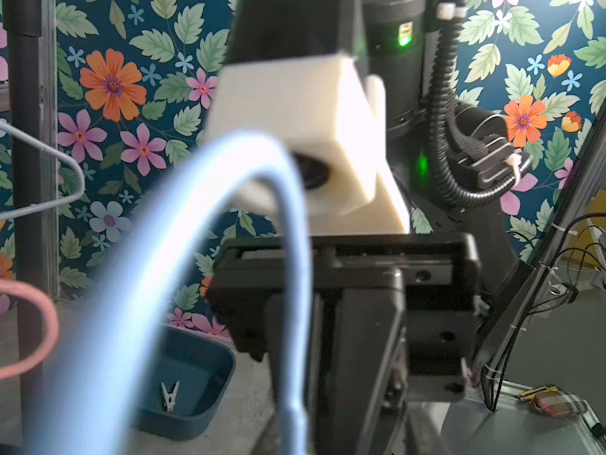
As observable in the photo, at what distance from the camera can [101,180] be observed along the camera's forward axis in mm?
854

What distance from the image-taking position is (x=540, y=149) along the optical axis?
0.673 m

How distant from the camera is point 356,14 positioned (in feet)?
0.266

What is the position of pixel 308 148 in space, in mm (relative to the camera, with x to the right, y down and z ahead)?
(1, -14, 74)

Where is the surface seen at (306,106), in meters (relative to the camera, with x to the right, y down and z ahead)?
(0.001, -0.022, 0.073)

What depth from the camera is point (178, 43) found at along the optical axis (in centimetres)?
71.2

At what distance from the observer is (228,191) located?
0.149ft

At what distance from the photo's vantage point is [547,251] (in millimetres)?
729

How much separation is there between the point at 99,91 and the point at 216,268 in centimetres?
75.8

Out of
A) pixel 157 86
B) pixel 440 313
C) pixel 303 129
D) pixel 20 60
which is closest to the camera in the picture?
pixel 303 129

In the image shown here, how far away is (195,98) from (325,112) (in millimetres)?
735

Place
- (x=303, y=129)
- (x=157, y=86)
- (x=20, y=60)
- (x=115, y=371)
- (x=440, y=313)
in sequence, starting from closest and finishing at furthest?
1. (x=115, y=371)
2. (x=303, y=129)
3. (x=440, y=313)
4. (x=20, y=60)
5. (x=157, y=86)

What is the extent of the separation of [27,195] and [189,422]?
414 millimetres

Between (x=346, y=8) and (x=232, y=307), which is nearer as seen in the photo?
(x=346, y=8)

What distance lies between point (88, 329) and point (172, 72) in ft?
2.576

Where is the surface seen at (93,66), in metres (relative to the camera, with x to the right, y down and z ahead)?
(-0.378, -0.280, 0.756)

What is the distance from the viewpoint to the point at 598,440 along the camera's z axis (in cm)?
82.6

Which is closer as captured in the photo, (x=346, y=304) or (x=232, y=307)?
(x=346, y=304)

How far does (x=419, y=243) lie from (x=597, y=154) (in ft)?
2.341

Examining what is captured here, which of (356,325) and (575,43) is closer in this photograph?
(356,325)

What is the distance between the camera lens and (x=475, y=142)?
223 millimetres

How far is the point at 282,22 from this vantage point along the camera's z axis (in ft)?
0.261

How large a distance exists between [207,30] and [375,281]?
0.692 metres
